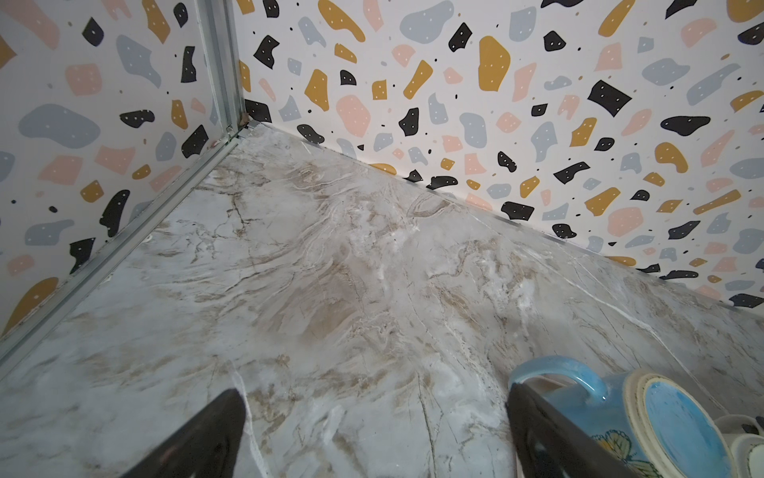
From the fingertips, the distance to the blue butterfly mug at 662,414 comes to 0.243 meters.
